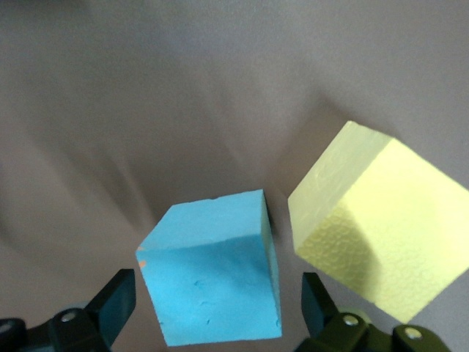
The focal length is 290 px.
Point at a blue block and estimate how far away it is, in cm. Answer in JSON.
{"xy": [207, 259], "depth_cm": 13.2}
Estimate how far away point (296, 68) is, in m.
0.16
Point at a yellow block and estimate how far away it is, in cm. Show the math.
Pixel: (379, 219)
Edges: (342, 282), (428, 163)
Apparent size = √((428 - 342)² + (282 - 163)²) = 147 px
Actual size ≈ 5.8 cm
Depth = focal length · actual size / apparent size = 290 · 5.8 / 147 = 11.4 cm
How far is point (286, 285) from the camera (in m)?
0.20
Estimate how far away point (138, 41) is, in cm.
16.3
